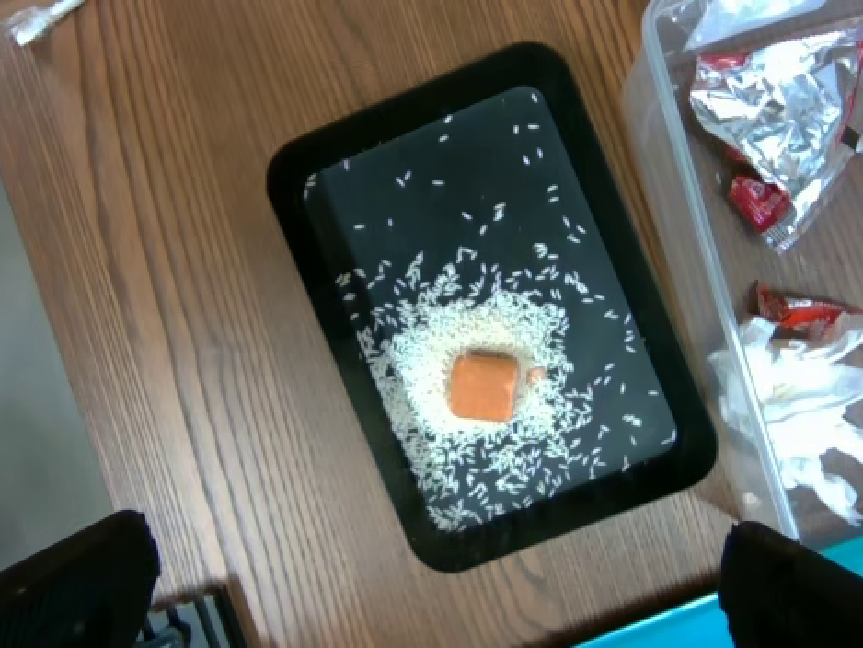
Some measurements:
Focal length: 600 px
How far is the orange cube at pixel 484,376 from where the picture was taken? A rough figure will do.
Somewhere near 36 centimetres.

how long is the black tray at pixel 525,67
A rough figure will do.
Estimated 29 centimetres.

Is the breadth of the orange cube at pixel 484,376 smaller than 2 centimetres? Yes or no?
no

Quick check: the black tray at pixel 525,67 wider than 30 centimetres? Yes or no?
no

